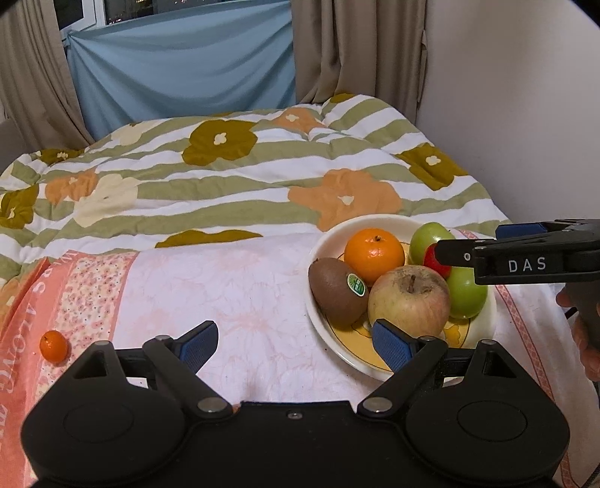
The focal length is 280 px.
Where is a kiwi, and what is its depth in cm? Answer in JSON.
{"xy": [335, 296], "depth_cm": 23.1}
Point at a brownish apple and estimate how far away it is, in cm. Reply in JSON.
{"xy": [408, 302], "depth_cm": 19.6}
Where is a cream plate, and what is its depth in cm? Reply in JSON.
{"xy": [330, 345], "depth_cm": 20.9}
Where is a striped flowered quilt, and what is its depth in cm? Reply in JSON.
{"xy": [232, 180], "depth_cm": 72.2}
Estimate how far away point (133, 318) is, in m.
0.260
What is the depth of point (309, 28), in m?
0.851
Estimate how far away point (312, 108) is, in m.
1.094
